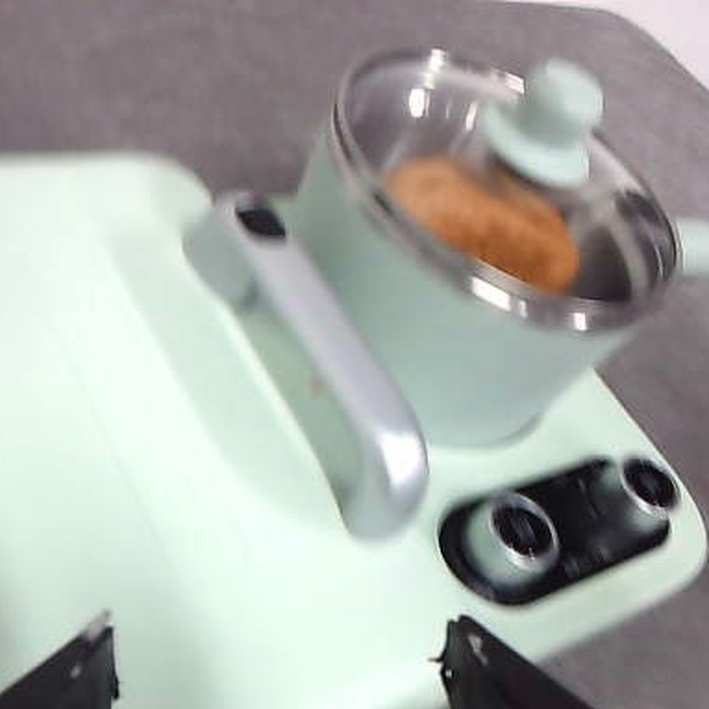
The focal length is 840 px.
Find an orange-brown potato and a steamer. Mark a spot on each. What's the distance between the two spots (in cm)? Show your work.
Orange-brown potato: pixel (482, 221), depth ≈ 33.9 cm
Steamer: pixel (417, 324), depth ≈ 31.6 cm
Offset across the image ≈ 5.4 cm
Depth offset = 33.9 − 31.6 = 2.3 cm
Total distance = √(offset across the image² + depth offset²) = √(5.4² + 2.3²) = 5.9 cm
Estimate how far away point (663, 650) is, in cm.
42.4
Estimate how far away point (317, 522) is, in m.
0.284
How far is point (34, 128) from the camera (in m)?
0.487
